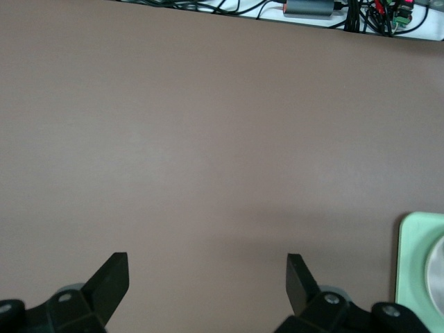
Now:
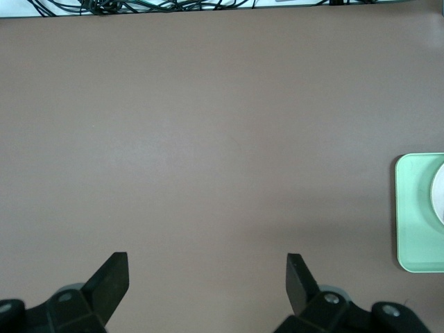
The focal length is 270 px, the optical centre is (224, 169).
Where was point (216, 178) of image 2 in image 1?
[187, 214]
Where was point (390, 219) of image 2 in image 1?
[388, 287]
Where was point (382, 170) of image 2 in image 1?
[385, 227]
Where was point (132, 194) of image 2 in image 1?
[78, 221]
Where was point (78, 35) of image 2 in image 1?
[40, 14]
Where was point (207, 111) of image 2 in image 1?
[188, 130]
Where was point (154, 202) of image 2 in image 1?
[105, 235]
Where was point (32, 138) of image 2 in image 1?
out of view
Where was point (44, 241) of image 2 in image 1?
out of view
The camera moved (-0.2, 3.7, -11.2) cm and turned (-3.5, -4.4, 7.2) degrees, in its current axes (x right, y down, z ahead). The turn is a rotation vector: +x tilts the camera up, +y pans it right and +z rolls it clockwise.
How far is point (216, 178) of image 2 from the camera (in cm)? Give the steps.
In image 1: (187, 214)
Lens distortion: small
With the camera's turn undone = (187, 214) rotated by (3.5, 4.4, -7.2) degrees = (213, 200)
Parallax in y = 200 − 178 = 22 px
Pixels from centre = 200 − 169 = 31 px
Depth = (focal length × move down − pixels from centre × move ahead) / parallax = (270 × 3.7 − 31 × (-11.2)) / 22 = (999 − (-347.2)) / 22 = 1346.2 / 22 = 61.2 cm
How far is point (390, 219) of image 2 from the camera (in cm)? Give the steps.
In image 1: (388, 287)
Lens distortion: small
With the camera's turn undone = (388, 287) rotated by (3.5, 4.4, -7.2) degrees = (427, 250)
Parallax in x = 427 − 390 = 37 px
Pixels from centre = 427 − 224 = 203 px
Depth = (focal length × move right − pixels from centre × move ahead) / parallax = (270 × (-0.2) − 203 × (-11.2)) / 37 = (-54 − (-2273.6)) / 37 = 2219.6 / 37 = 60.0 cm
